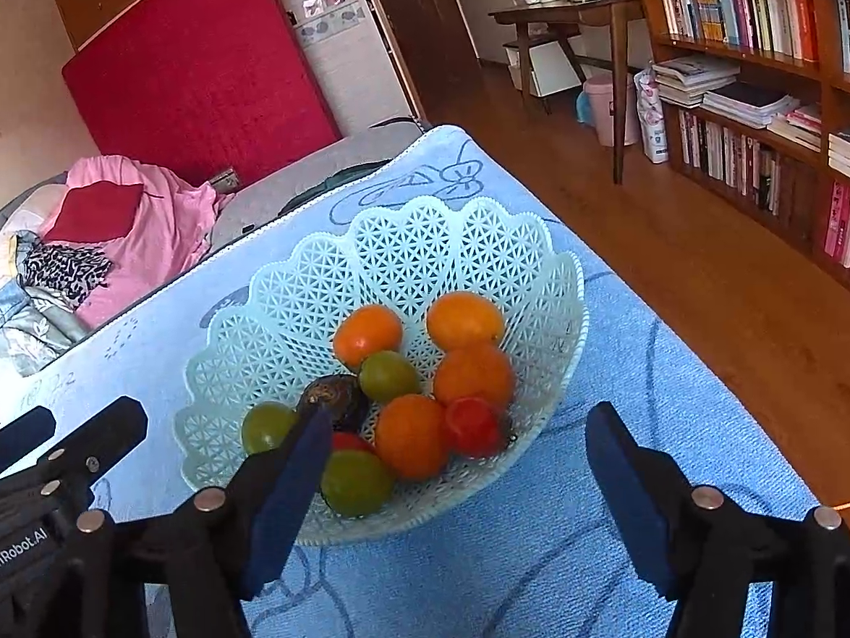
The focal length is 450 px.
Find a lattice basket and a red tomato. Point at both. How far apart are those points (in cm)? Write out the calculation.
Lattice basket: at (268, 346), depth ~ 26.2 cm
Red tomato: at (473, 424), depth ~ 16.5 cm
Offset in the image plane ~ 12.5 cm
Depth offset = 26.2 - 16.5 = 9.7 cm
Total distance = sqrt(offset in the image plane**2 + depth offset**2) = sqrt(12.5**2 + 9.7**2) = 15.8 cm
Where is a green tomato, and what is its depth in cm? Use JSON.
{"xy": [268, 421], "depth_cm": 19.0}
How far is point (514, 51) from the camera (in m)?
2.639
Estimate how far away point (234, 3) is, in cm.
221.8
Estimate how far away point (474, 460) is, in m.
0.175
